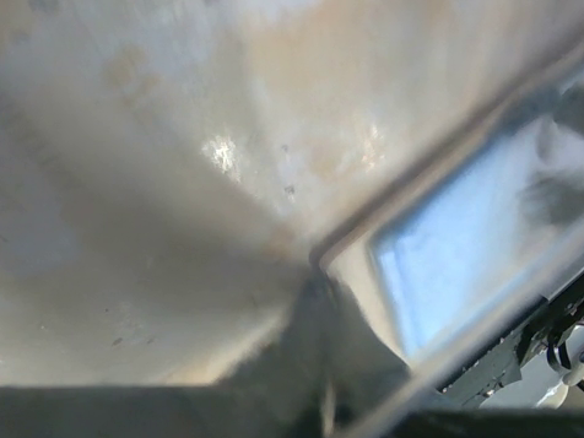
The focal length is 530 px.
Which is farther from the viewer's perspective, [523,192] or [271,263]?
[523,192]

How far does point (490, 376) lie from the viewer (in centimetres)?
38.7

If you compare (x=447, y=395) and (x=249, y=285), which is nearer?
(x=249, y=285)

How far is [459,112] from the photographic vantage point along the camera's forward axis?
5.45 inches

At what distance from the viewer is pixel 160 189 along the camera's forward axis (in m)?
0.094

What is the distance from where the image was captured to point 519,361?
1.327 feet

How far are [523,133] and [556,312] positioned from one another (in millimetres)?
286

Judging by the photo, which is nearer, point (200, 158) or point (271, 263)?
point (200, 158)

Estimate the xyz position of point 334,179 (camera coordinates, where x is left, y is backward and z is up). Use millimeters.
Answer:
(-10, -123, 9)

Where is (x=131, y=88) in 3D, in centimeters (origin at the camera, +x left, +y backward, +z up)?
(2.3, -7.9, 1.9)

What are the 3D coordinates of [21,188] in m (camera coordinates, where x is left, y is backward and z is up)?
(0.039, -0.079, 0.004)

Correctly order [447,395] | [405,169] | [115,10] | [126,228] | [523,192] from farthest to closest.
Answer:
[447,395], [523,192], [405,169], [126,228], [115,10]

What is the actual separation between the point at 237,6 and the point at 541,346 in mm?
407

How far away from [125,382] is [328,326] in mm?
50

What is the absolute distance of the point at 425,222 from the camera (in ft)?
0.479

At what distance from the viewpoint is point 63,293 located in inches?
3.76

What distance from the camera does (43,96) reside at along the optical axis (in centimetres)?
7.2

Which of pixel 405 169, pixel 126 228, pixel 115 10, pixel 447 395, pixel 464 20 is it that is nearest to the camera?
pixel 115 10

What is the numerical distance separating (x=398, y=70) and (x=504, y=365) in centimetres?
34.9

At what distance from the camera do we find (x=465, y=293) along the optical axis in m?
0.197

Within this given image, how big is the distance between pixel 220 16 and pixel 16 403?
63 millimetres

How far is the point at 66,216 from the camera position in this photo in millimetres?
86
